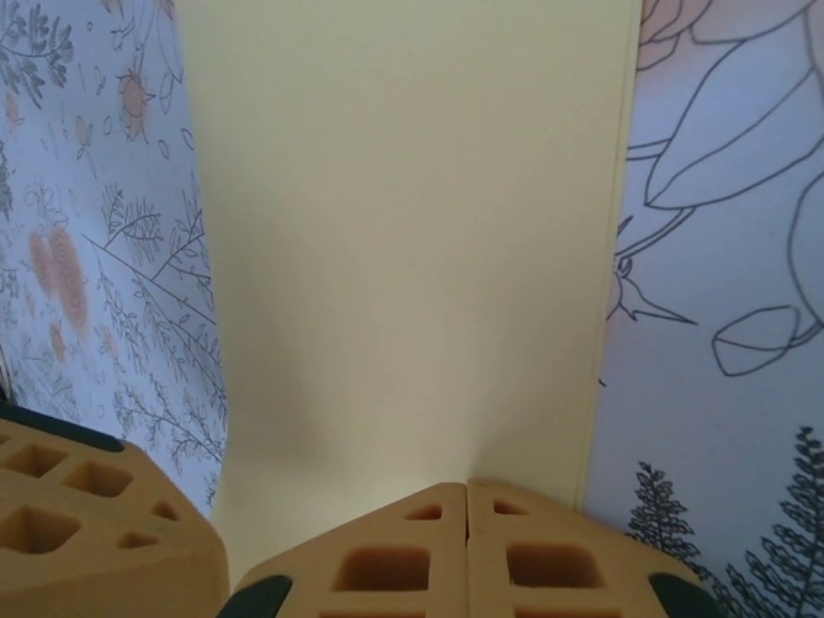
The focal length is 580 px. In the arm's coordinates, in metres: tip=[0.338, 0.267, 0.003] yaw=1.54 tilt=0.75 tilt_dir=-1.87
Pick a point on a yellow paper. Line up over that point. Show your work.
Yellow paper: at (412, 112)
Where the gripper would land: (475, 507)
Error right in the picture ≈ -0.011 m
Error up in the picture ≈ 0.062 m
Picture right, in the arm's axes = (cos(yaw), sin(yaw)) = (cos(1.54), sin(1.54)) = (0.031, 1.000)
Picture up, in the arm's axes = (-sin(yaw), cos(yaw)) = (-1.000, 0.031)
Move = error right × picture right + error up × picture up = -0.011 × (0.031, 1.000) + 0.062 × (-1.000, 0.031) = (-0.062, -0.009) m
Target = tip + move = (0.338, 0.267) + (-0.062, -0.009) = (0.276, 0.258) m
Length of the move = √((-0.062)² + (-0.009)²) = 0.063 m
Lined up already (within 0.02 m)? 0.063 ≥ 0.02, so no
